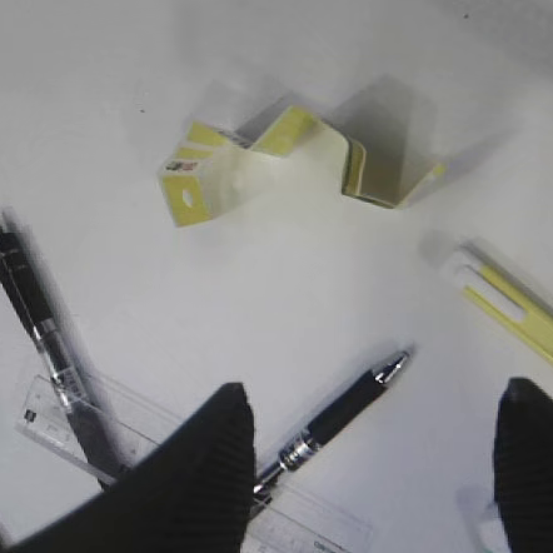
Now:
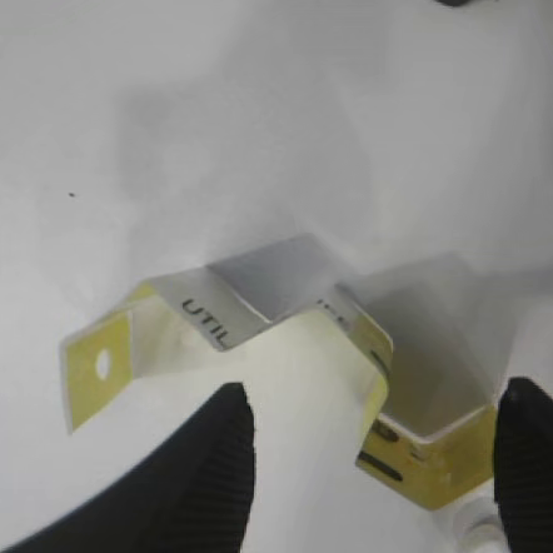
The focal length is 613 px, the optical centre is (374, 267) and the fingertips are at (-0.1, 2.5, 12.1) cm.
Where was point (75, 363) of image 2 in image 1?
[170, 190]
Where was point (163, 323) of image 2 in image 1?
[219, 177]
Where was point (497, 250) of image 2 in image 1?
[410, 64]
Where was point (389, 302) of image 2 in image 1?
[355, 119]
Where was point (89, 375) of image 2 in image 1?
[179, 197]
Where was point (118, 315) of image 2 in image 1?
[189, 170]
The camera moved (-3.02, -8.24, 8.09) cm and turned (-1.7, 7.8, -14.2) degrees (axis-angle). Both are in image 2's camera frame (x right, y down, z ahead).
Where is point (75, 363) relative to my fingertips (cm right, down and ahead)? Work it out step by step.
In image 1: (170, 190)
Lens distortion: small
With the camera's turn undone = (170, 190) rotated by (1.7, -7.8, 14.2) degrees = (101, 105)
Disparity in y = 105 - 363 = -258 px
Pixels from centre = 105 - 267 = -162 px
Depth = (focal length * move down - pixels from centre * move ahead) / disparity = (613 * (-8.24) - (-162) * 8.09) / (-258) = (-5051.12 - (-1310.58)) / (-258) = -3740.54 / (-258) = 14.5 cm
Right of the camera = (x - centre x) * depth / focal length = (75 - 374) * 14.5 / 613 = -7.1 cm
Down from the camera = (y - centre y) * depth / focal length = (363 - 267) * 14.5 / 613 = 2.3 cm
From the fingertips = (right, down, depth) - fingertips = (-7.1, 2.3, 14.5) - (-0.1, 2.5, 12.1) = (-7.0, -0.2, 2.4) cm
Between the fingers? no
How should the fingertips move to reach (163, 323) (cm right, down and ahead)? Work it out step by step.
In image 1: (219, 177)
Lens distortion: small
With the camera's turn undone = (219, 177) rotated by (1.7, -7.8, 14.2) degrees = (157, 107)
Disparity in y = 107 - 323 = -216 px
Pixels from centre = 107 - 267 = -160 px
Depth = (focal length * move down - pixels from centre * move ahead) / disparity = (613 * (-8.24) - (-160) * 8.09) / (-216) = (-5051.12 - (-1294.4)) / (-216) = -3756.72 / (-216) = 17.4 cm
Right of the camera = (x - centre x) * depth / focal length = (163 - 374) * 17.4 / 613 = -6.0 cm
Down from the camera = (y - centre y) * depth / focal length = (323 - 267) * 17.4 / 613 = 1.6 cm
From the fingertips = (right, down, depth) - fingertips = (-6.0, 1.6, 17.4) - (-0.1, 2.5, 12.1) = (-5.9, -0.9, 5.3) cm
Between the fingers? no
